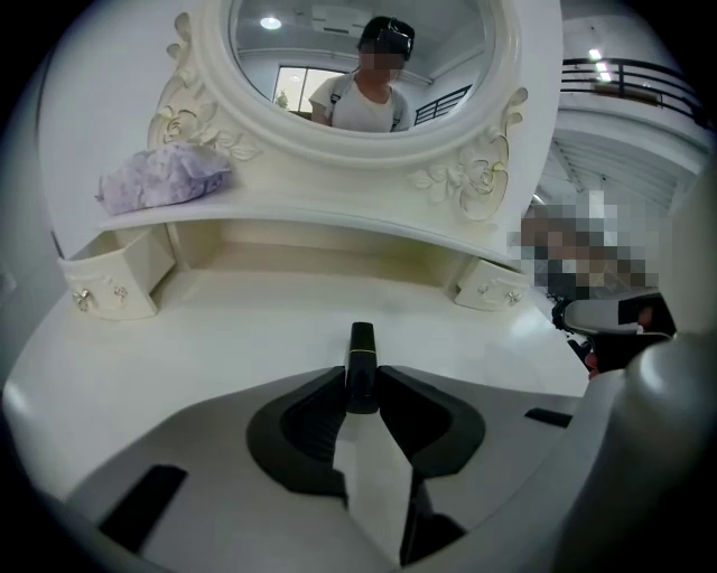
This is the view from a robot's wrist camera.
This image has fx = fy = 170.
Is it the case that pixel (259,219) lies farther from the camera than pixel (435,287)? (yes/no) No.
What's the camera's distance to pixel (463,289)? 22.2 centimeters.
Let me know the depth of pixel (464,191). 25.5 centimeters.
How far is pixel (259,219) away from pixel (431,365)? 21.7 centimeters.
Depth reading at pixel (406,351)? 15.5 centimeters.
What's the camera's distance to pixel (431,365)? 14.7 centimeters.
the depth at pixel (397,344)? 16.1 centimeters.
